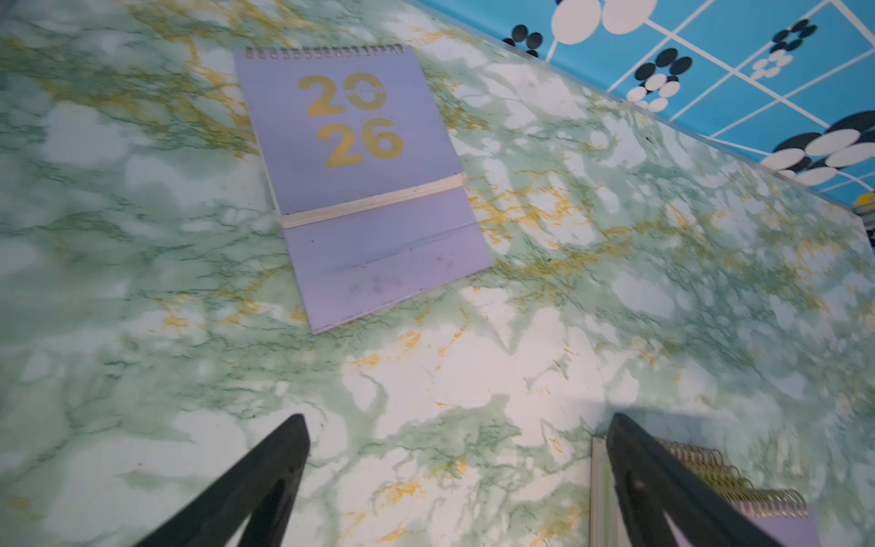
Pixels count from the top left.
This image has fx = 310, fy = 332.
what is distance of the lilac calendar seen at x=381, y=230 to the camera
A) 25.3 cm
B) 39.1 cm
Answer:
A)
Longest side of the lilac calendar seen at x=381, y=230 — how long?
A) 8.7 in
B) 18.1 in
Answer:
A)
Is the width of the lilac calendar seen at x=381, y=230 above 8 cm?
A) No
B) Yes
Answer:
B)
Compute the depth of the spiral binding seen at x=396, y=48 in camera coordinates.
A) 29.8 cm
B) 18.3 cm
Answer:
A)
